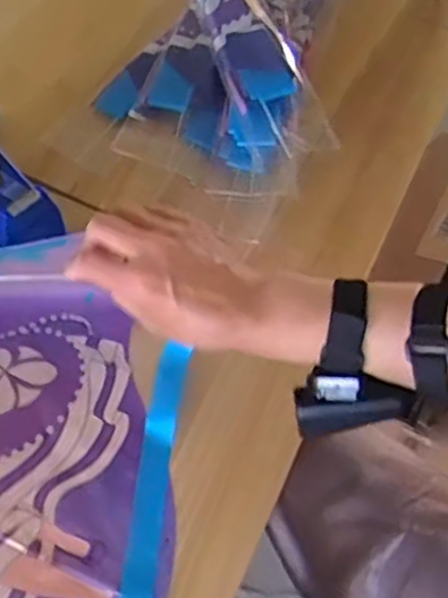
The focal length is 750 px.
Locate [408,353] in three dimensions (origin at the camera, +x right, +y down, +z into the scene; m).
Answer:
(0.115, 0.033, 0.475)

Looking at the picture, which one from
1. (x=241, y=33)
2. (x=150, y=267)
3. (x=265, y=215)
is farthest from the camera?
(x=241, y=33)

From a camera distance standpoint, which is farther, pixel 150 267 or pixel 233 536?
pixel 233 536

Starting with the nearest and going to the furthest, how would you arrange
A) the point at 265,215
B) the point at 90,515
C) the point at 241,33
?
the point at 90,515, the point at 265,215, the point at 241,33

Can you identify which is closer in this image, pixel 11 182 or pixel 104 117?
pixel 11 182

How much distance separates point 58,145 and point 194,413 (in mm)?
349

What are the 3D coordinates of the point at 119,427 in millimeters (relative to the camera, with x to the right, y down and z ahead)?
(-92, 112, 660)

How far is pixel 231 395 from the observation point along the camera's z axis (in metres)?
0.775

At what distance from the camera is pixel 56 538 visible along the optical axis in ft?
1.969

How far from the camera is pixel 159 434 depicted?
65.0 cm

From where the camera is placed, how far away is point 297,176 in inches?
29.70

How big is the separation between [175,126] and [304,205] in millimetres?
177

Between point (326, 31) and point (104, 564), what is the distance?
76.5cm

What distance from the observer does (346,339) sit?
483mm

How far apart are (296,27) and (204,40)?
11.8 cm

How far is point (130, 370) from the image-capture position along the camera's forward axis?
26.96 inches

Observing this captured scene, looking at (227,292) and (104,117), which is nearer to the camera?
(227,292)

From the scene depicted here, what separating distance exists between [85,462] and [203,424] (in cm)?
17.0

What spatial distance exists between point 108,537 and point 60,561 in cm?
4.1

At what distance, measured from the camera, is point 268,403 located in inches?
30.52

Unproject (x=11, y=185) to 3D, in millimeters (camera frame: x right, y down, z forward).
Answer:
(-192, -103, 659)

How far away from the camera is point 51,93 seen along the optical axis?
2.975 ft

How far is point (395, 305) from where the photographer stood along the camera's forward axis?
1.602 feet
